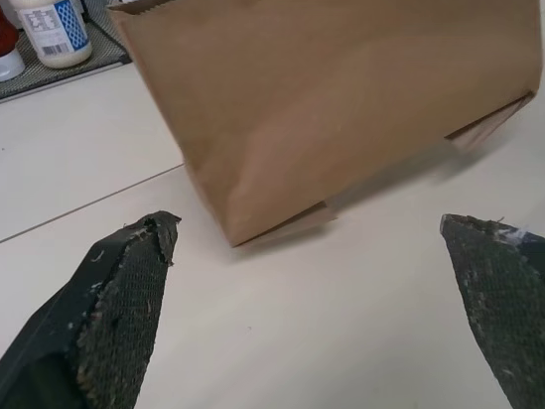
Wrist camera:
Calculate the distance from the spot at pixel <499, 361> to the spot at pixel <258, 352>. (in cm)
Looks like 13.0cm.
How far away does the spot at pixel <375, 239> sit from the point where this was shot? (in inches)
I'd say 9.1in.
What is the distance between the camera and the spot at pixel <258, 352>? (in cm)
Roughly 19.1cm.
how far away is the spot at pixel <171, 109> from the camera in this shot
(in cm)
17.5cm from the camera.
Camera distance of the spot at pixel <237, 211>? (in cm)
About 21.0cm.
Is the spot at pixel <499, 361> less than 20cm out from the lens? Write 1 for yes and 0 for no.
1
